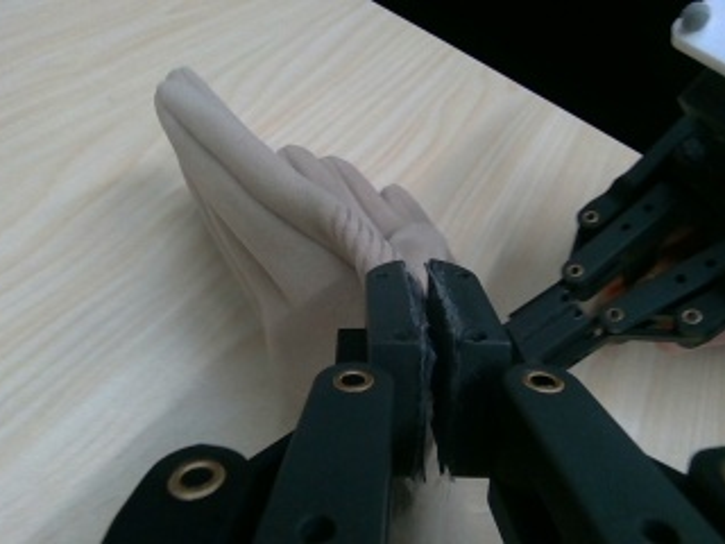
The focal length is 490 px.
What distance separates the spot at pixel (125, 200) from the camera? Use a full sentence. The camera is separated from the spot at pixel (125, 200) by 8.2in.
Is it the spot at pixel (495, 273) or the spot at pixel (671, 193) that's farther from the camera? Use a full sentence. Looking at the spot at pixel (495, 273) and the spot at pixel (671, 193), the one further back is the spot at pixel (495, 273).
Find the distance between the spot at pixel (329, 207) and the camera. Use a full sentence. The estimated depth of the spot at pixel (329, 207) from the camera is 6.1in.
